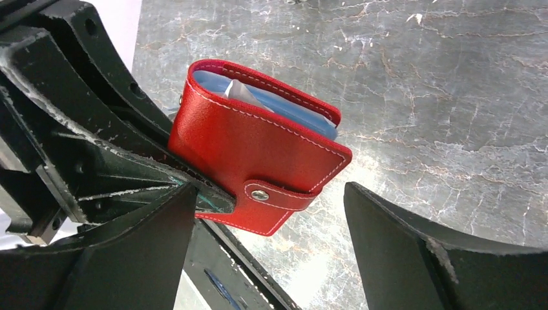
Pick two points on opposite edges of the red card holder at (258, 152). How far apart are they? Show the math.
Physical size ~ 8.0 cm
Edge pixels: (172, 128), (337, 173)
Size in pixels = sqrt((337 - 172)**2 + (173 - 128)**2) = 171 px
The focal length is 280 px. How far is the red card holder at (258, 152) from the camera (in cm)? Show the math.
Depth = focal length * physical size / size in pixels = 280 * 8.0 / 171 = 13.1 cm
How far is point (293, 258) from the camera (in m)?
0.339
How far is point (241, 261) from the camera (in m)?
0.405
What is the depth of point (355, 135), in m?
0.275
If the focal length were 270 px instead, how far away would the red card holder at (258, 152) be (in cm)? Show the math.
Depth = focal length * physical size / size in pixels = 270 * 8.0 / 171 = 12.6 cm
